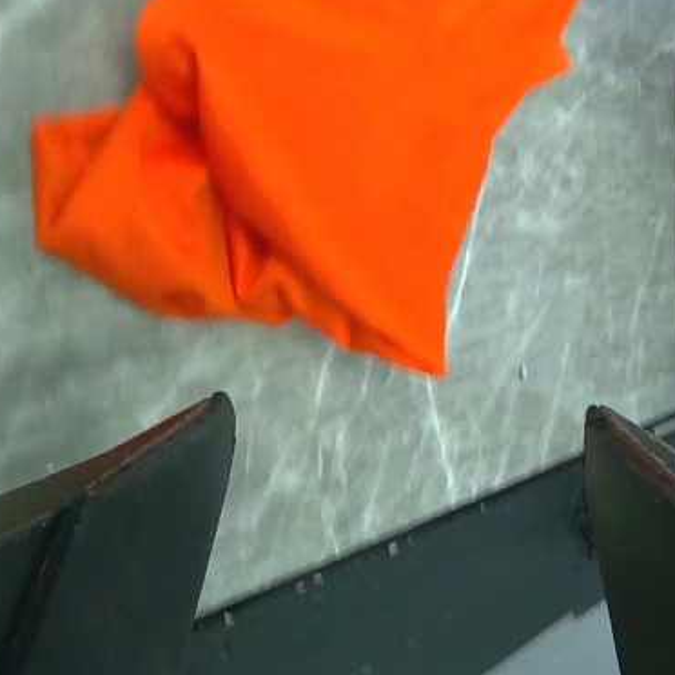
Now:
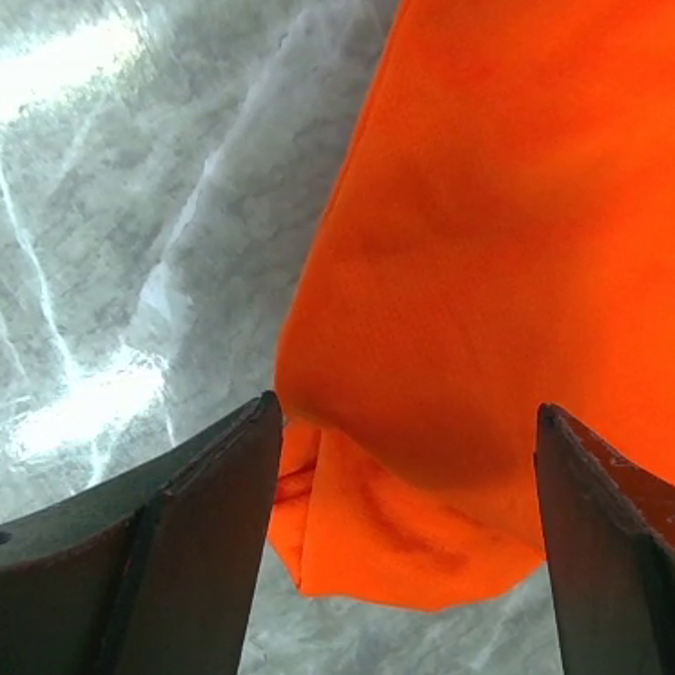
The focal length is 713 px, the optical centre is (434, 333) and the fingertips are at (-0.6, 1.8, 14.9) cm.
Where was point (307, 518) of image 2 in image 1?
[83, 176]
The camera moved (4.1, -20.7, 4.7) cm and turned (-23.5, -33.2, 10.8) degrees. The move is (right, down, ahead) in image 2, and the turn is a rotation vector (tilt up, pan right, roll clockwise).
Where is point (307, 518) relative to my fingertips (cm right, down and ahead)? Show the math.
In image 1: (83, 176)
Lens distortion: small
Corrected for the turn = (83, 176) rotated by (23.5, 33.2, -10.8) degrees = (452, -107)
Shift in y = -107 - 518 = -625 px
Pixels from centre = -107 - 333 = -440 px
Depth = (focal length * move down - pixels from centre * move ahead) / shift = (713 * (-20.7) - (-440) * 4.7) / (-625) = (-14759.1 - (-2068)) / (-625) = -12691.1 / (-625) = 20.3 cm
Right of the camera = (x - centre x) * depth / focal length = (307 - 434) * 20.3 / 713 = -3.6 cm
Down from the camera = (y - centre y) * depth / focal length = (518 - 333) * 20.3 / 713 = 5.3 cm
From the fingertips = (right, down, depth) - fingertips = (-3.6, 5.3, 20.3) - (-0.6, 1.8, 14.9) = (-3.0, 3.5, 5.4) cm
Would closing now pinch that exact spot? no
